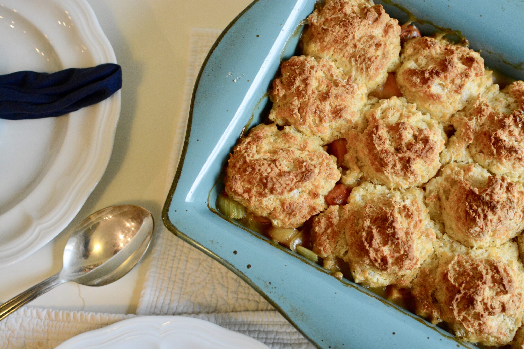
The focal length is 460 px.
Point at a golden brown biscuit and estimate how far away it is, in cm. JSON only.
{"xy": [280, 175], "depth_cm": 31.6}
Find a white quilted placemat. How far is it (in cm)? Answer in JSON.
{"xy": [181, 259], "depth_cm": 37.9}
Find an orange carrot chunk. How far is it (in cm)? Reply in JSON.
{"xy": [387, 89], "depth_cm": 34.6}
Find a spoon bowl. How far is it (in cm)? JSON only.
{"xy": [107, 245], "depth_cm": 37.9}
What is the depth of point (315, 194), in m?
0.324
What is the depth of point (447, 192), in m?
0.325
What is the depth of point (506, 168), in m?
0.318
